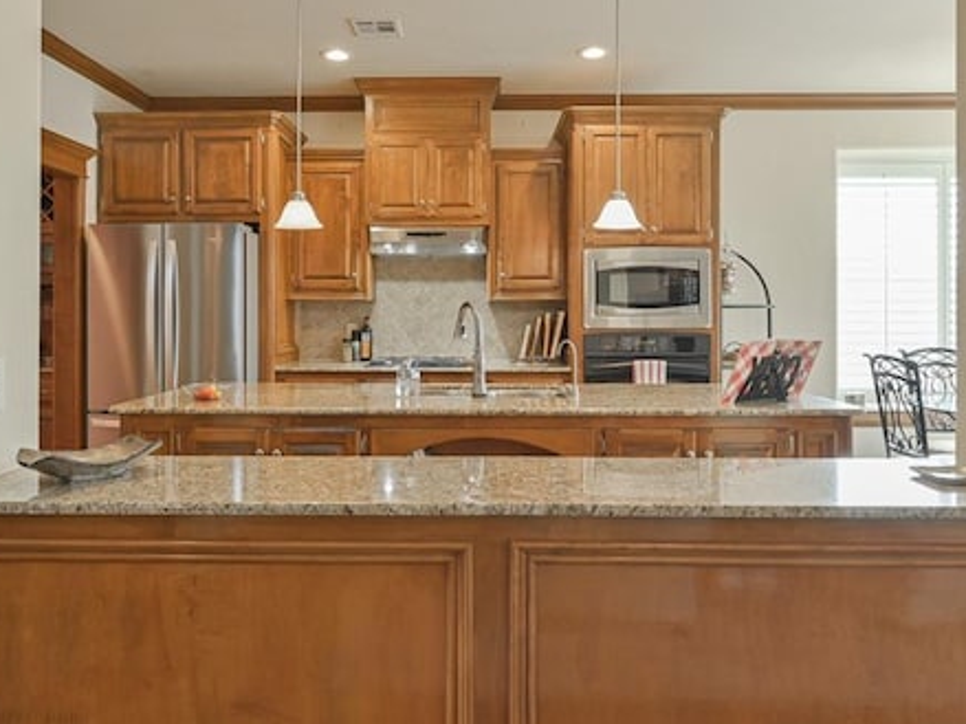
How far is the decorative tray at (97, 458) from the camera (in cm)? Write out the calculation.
Edge pixels: (16, 461), (160, 445)
Actual span ≈ 27.7 cm
Apparent span = √((160 − 16)² + (461 − 445)²) = 145 px
Focal length ≈ 820 px
Distance from the camera = focal length × actual span / apparent span = 820 × 27.7 / 145 = 156.6 cm
